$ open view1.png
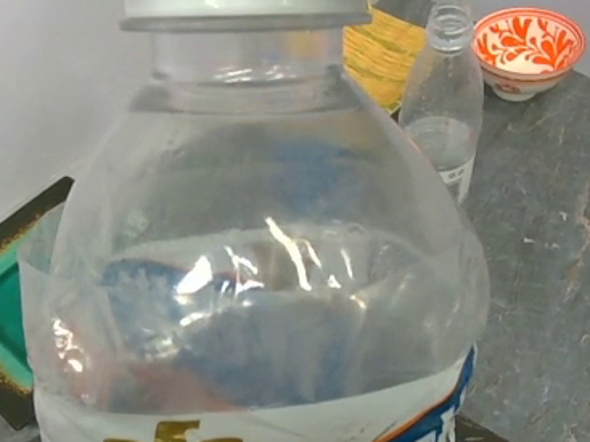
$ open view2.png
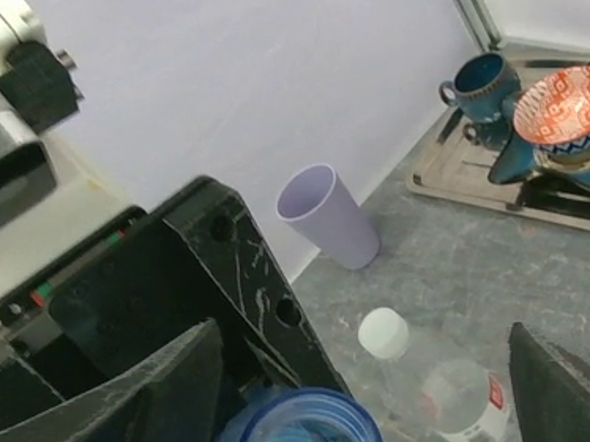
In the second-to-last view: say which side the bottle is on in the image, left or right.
Right.
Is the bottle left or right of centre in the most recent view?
Right.
